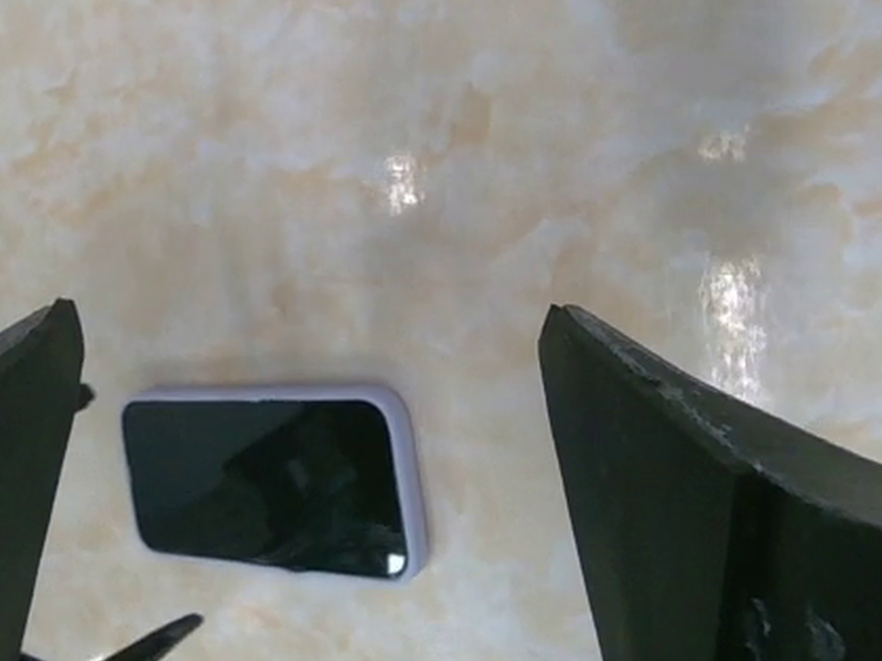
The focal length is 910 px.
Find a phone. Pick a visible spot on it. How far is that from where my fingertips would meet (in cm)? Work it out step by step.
Where the fingertips would meet: pixel (310, 322), depth ≈ 14.9 cm
Phone: pixel (276, 473), depth ≈ 37.3 cm
Ahead = object depth − fingertip depth = 37.3 − 14.9 = 22.4 cm
Right of the fingertips ≈ -2.0 cm
Down from the fingertips ≈ 9.3 cm
Total distance = √(ahead² + right² + down²) = √(22.4² + (-2.0)² + 9.3²) = 24.3 cm
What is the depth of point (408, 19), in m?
0.332
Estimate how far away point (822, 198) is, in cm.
26.2
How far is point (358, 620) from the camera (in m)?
0.369
